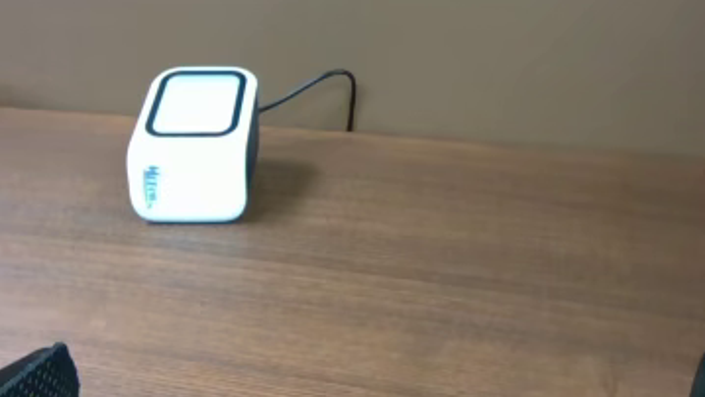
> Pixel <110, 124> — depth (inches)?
26.6 in
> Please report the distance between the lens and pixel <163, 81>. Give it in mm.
536 mm
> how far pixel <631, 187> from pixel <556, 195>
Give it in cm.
7.0 cm
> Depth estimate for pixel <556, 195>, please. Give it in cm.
53.3 cm
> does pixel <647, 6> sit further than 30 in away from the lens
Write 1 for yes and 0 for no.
0
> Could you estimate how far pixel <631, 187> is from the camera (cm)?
54.1 cm
